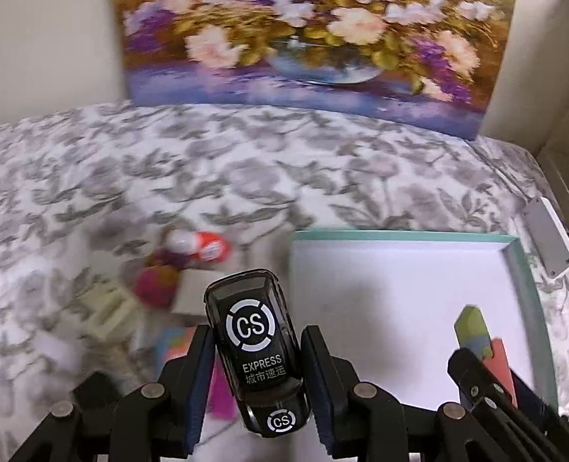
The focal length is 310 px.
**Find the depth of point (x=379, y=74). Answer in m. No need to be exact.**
0.39 m

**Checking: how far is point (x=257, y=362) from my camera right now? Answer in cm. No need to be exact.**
10 cm

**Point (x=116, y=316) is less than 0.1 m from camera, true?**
nope

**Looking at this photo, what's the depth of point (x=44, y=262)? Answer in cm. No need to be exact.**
27 cm

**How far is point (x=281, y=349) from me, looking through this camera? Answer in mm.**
104 mm

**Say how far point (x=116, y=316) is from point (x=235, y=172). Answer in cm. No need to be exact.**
21 cm

